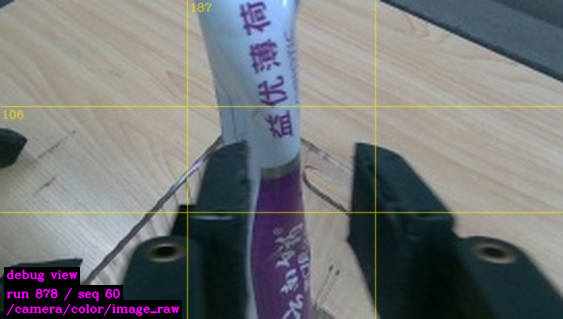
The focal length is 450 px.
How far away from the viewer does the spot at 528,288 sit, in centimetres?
6.3
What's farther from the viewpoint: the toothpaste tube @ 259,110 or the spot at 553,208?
spot at 553,208
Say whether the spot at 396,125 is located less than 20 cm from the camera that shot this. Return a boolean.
false
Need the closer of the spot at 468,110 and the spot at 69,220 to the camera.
spot at 69,220
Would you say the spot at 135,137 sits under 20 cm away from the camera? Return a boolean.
false
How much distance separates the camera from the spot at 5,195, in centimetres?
26.6
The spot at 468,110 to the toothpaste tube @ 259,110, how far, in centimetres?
26.3
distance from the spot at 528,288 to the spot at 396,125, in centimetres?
26.7
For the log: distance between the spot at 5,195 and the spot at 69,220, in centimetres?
4.5
